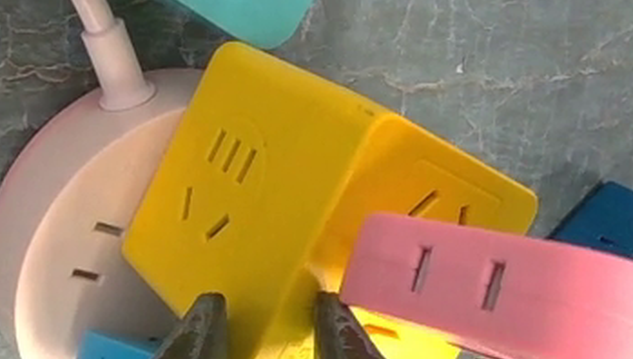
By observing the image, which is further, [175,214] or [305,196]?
[175,214]

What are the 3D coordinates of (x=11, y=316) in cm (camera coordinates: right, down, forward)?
(-7.4, 3.3, 18.4)

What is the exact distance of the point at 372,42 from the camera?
0.247 meters

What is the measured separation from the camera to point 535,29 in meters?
0.289

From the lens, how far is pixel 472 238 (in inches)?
4.67

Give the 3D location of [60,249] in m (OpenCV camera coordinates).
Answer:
(-0.060, 0.016, 0.181)

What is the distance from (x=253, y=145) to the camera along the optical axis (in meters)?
0.158

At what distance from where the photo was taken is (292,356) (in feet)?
0.486

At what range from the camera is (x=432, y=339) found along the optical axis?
166 mm

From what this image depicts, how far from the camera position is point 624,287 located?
4.11 inches

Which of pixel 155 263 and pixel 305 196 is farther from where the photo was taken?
pixel 155 263

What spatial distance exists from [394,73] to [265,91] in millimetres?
107

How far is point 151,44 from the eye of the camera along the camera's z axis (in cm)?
20.3

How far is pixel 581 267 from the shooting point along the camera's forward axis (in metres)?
0.106

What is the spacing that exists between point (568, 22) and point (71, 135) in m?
0.195

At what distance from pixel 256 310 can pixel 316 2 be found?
0.112m

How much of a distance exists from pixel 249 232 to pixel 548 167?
0.204 m

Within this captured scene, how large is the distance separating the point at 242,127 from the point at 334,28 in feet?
0.278

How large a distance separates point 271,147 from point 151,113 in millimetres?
46

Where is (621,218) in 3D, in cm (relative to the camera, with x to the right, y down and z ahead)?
(12.8, 1.7, 33.6)
